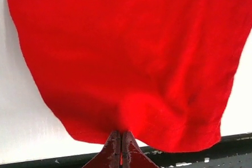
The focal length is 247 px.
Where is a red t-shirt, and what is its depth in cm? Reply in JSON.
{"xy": [132, 56], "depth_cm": 17.0}
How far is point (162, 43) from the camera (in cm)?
17.4
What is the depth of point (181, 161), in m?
0.220
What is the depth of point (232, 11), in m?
0.178
